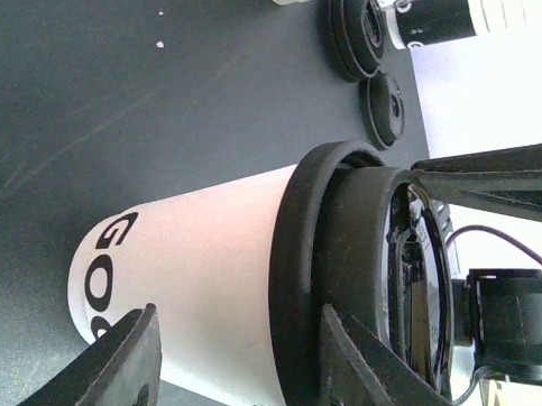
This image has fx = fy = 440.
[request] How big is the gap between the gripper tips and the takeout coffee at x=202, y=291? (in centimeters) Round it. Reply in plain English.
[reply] Distance from the fingertips to the takeout coffee at x=202, y=291: 2 centimeters.
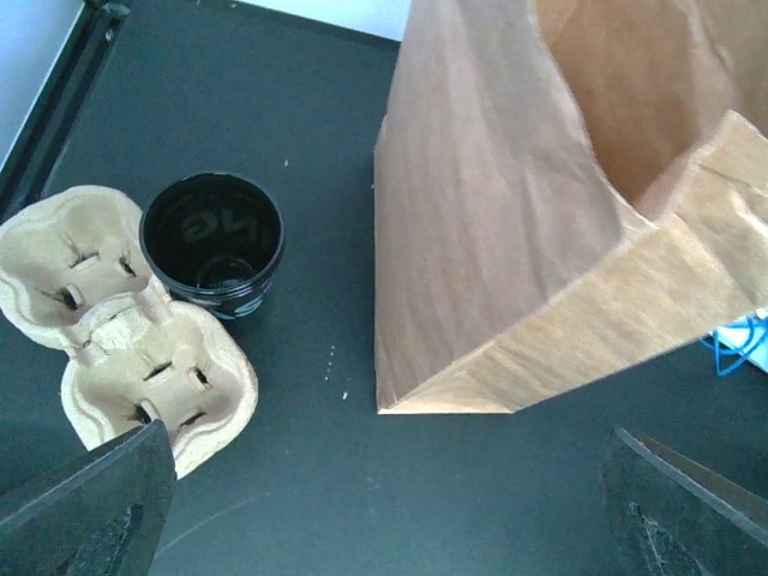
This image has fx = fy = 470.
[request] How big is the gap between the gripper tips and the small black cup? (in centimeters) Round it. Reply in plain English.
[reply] Distance from the fingertips to the small black cup: 32 centimeters.
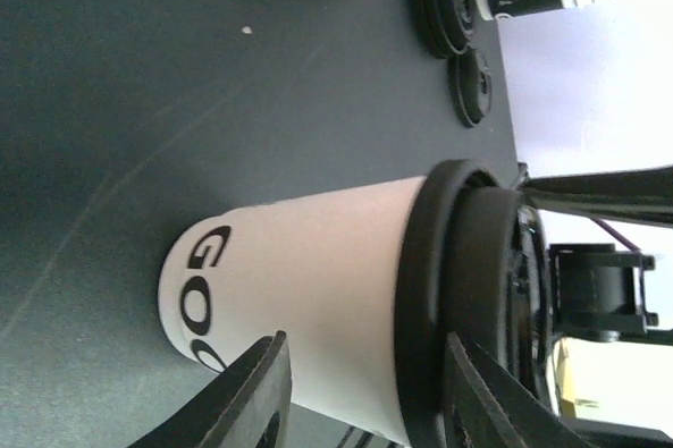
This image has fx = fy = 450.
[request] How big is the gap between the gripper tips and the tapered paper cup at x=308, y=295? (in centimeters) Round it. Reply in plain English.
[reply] Distance from the fingertips to the tapered paper cup at x=308, y=295: 3 centimeters.
